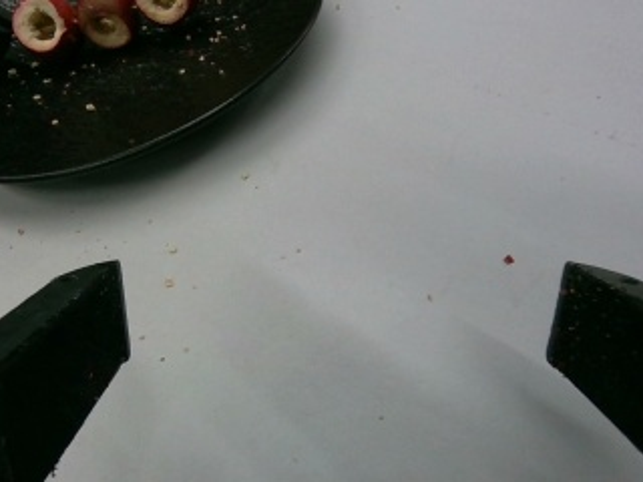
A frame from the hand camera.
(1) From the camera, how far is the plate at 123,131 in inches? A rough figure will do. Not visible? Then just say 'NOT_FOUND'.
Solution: 7
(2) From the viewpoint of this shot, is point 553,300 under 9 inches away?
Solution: Yep.
